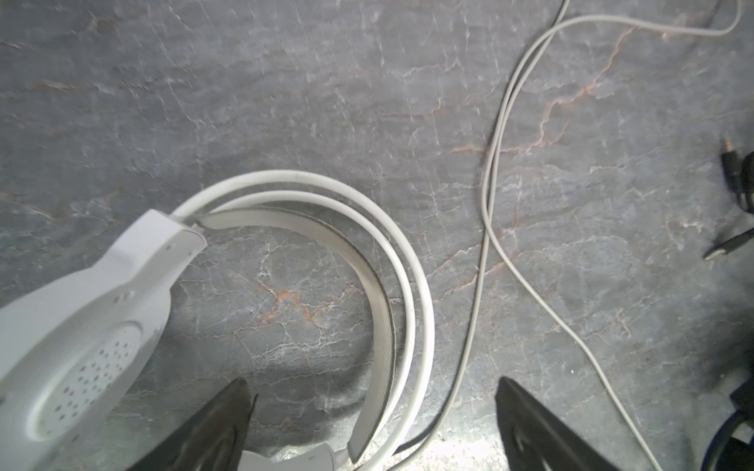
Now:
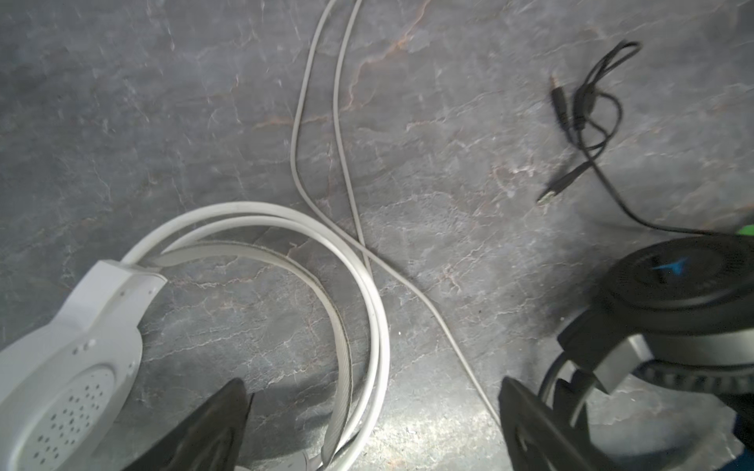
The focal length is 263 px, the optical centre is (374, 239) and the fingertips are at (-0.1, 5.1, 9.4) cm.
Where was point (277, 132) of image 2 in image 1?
[472, 158]
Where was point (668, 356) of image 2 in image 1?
out of view
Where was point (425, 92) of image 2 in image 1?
[608, 139]
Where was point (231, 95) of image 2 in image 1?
[433, 116]
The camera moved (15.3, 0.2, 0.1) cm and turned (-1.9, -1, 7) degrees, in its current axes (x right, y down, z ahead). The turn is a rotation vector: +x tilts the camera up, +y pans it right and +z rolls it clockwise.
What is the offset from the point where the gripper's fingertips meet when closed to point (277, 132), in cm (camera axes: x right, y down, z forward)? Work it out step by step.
Match in image 1: (472, 158)
Lens distortion: small
Without the rotation = (472, 158) rotated by (1.9, 1, -7) degrees = (467, 136)
Disparity in x = 467 - 277 = 190 px
Pixels from centre = 467 - 374 = 93 px
Depth = (focal length × move right - pixels from centre × move ahead) / disparity = (263 × 15.3 - 93 × 0.1) / 190 = (4023.9 - 9.3) / 190 = 4014.6 / 190 = 21.1 cm
Right of the camera ≈ -7.8 cm
Down from the camera ≈ -8.0 cm
Offset = (right, down, depth) - fingertips = (-7.8, -8.0, 21.1) - (-0.1, 5.1, 9.4) = (-7.7, -13.1, 11.7) cm
If I closed now, would that point be between the fingertips? no
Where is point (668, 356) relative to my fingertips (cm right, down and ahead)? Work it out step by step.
Match in image 1: out of view, so can't triangulate
Estimated depth ≈ 15.3 cm
Right of the camera ≈ 17.2 cm
Down from the camera ≈ 6.4 cm
Offset = (right, down, depth) - fingertips = (17.2, 6.4, 15.3) - (-0.1, 5.1, 9.4) = (17.3, 1.3, 5.9) cm
If I closed now, would that point be between the fingertips? no
